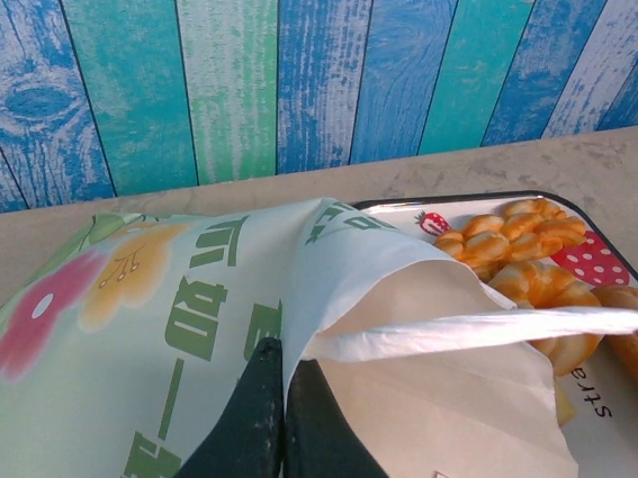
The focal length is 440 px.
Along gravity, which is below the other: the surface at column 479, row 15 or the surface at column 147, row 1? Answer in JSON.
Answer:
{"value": "surface at column 479, row 15"}
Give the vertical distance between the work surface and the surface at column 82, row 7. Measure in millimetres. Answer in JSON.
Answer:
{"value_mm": 193}
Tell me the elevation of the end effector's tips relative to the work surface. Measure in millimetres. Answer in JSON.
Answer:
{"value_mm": 241}
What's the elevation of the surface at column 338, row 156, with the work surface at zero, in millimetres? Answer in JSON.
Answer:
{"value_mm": 0}
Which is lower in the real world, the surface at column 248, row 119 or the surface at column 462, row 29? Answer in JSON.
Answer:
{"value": "surface at column 248, row 119"}
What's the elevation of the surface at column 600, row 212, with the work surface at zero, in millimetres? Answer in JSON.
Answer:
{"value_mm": 0}
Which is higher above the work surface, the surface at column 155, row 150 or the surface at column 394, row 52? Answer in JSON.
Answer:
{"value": "surface at column 394, row 52"}
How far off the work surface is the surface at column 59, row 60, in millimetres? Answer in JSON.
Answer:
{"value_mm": 148}
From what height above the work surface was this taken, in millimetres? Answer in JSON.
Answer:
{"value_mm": 331}
